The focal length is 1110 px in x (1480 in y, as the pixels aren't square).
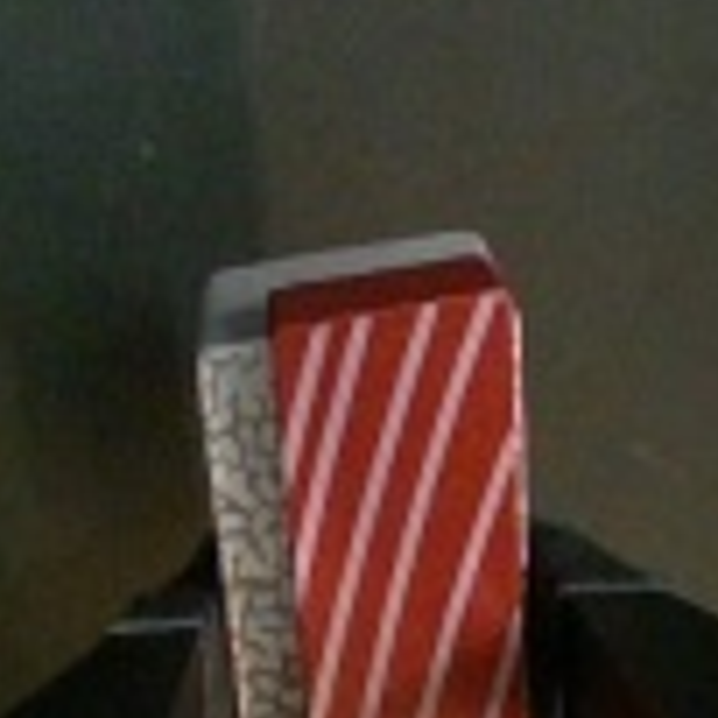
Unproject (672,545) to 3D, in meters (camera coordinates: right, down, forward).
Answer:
(0.054, 0.024, 0.191)

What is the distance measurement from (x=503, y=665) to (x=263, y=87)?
70 millimetres

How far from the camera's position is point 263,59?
0.15 metres

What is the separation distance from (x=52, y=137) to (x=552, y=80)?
7.2cm

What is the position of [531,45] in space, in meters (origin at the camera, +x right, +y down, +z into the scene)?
(0.025, -0.034, 0.163)

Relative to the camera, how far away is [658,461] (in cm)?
18.6

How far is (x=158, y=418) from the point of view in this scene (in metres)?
0.16

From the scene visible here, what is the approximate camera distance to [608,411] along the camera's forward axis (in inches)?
7.14

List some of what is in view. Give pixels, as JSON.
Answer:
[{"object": "salmon sushi", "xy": [404, 630]}]

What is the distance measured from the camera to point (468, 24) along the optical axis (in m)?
0.16

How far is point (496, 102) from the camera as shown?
0.16m

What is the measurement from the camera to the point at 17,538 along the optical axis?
6.34 inches

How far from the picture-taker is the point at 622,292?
0.18 metres

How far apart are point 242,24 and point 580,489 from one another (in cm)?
7.9
